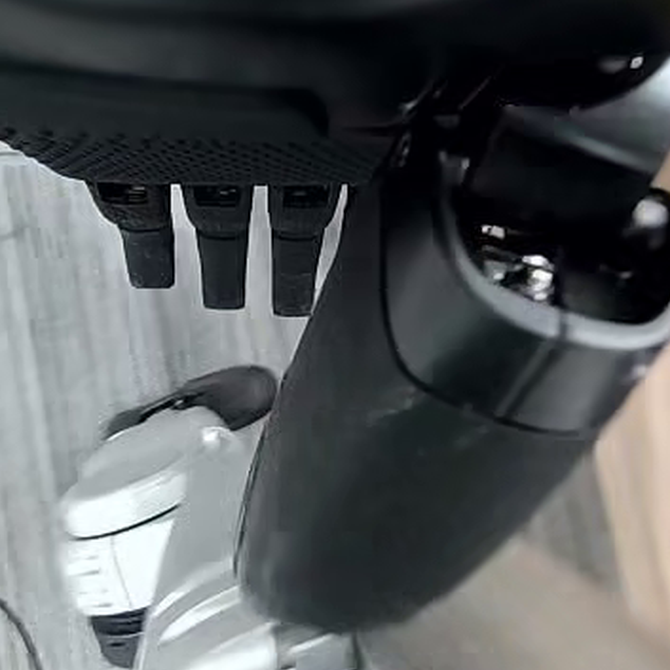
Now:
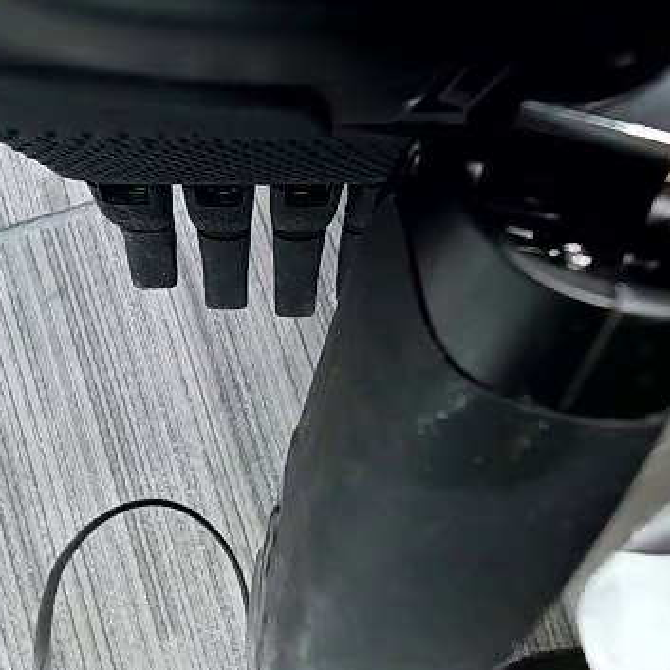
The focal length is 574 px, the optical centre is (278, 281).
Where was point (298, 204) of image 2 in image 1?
on the gripper
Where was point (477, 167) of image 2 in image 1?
on the gripper
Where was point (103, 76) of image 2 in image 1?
on the gripper
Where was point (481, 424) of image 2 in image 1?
on the gripper
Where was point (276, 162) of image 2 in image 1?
on the gripper
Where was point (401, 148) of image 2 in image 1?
on the gripper
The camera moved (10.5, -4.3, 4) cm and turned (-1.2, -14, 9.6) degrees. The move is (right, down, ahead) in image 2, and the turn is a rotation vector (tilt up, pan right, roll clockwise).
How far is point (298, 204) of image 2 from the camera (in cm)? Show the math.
In image 1: it moves with the camera, so can't triangulate
Estimated depth ≈ 12.2 cm
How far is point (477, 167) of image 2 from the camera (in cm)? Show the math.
In image 1: it moves with the camera, so can't triangulate
Estimated depth ≈ 6.1 cm
